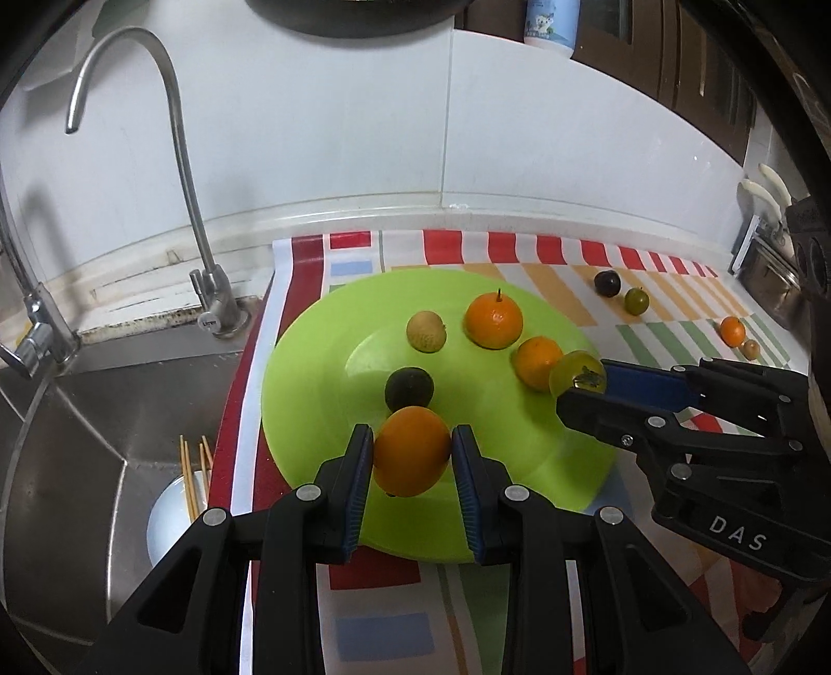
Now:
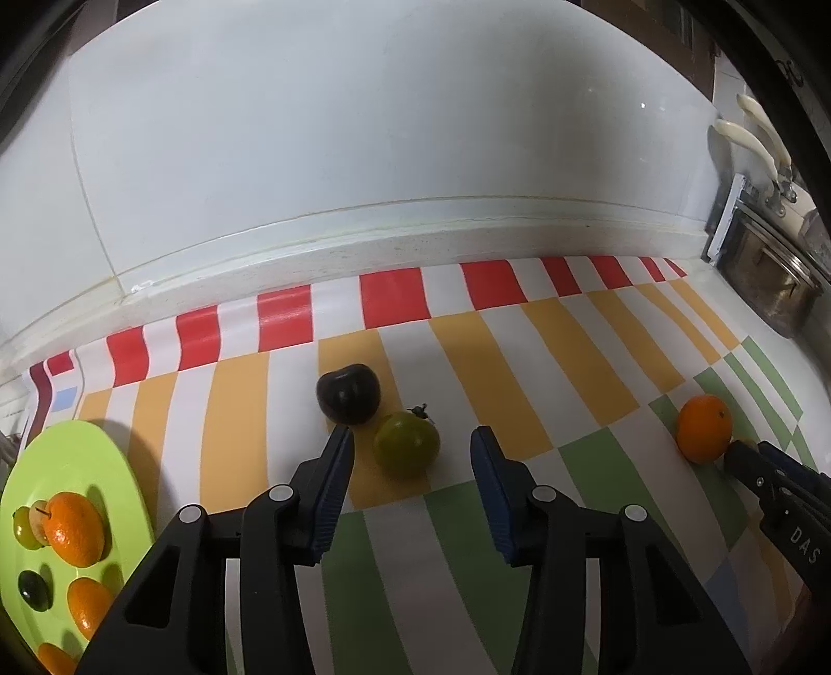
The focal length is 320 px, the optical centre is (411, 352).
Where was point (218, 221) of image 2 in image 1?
[522, 187]
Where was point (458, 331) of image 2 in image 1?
[626, 274]
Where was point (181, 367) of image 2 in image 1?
[493, 261]
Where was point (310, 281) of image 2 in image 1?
[560, 235]
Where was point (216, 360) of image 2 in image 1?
[518, 262]
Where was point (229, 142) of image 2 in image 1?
[543, 149]
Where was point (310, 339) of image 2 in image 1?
[566, 263]
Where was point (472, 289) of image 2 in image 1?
[624, 259]
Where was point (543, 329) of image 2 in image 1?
[657, 282]
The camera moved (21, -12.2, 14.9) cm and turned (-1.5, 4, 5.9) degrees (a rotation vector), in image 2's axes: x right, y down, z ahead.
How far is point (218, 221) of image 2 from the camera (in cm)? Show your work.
In image 1: (522, 187)
Lens distortion: too large to triangulate
Estimated depth: about 16.8 cm
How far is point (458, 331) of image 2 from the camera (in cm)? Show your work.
In image 1: (626, 274)
Lens distortion: too large to triangulate
Estimated depth: about 20.1 cm
